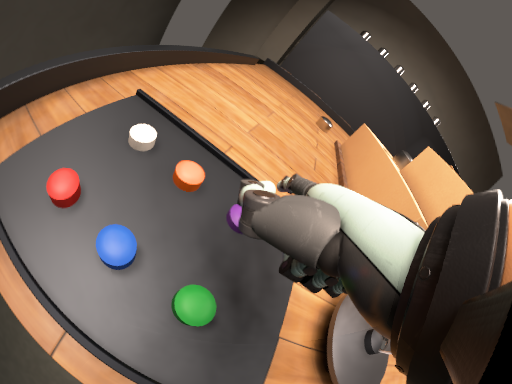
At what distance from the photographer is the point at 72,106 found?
0.221m

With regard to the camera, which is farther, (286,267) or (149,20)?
(149,20)

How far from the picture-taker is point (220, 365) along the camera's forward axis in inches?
5.17

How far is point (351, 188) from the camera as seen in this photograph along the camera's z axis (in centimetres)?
59.9

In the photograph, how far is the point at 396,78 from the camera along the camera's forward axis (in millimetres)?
1207

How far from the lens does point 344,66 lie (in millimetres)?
1338

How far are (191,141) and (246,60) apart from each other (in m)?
1.030

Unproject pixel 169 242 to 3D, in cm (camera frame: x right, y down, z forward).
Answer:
(-9.1, 5.3, 18.5)

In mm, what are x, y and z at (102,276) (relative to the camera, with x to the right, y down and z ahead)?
(-137, 76, 123)

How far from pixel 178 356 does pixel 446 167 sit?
61.0cm

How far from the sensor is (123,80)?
0.340 m

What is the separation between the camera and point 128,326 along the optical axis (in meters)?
0.112

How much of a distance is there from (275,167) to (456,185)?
0.449m

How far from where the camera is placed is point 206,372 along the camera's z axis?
12.0cm

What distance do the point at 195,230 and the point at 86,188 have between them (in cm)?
13.7

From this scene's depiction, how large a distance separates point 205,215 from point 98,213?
12.8 cm

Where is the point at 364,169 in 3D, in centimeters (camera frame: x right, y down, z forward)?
(37.5, -7.8, 59.5)

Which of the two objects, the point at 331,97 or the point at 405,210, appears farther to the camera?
the point at 331,97

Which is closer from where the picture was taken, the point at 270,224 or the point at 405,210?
the point at 270,224

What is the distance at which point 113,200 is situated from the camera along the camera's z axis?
170 millimetres

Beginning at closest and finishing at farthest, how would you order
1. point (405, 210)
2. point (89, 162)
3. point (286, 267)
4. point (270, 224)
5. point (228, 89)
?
point (270, 224) < point (286, 267) < point (89, 162) < point (405, 210) < point (228, 89)

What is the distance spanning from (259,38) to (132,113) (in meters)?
2.128

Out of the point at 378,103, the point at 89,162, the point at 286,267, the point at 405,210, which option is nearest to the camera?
the point at 286,267
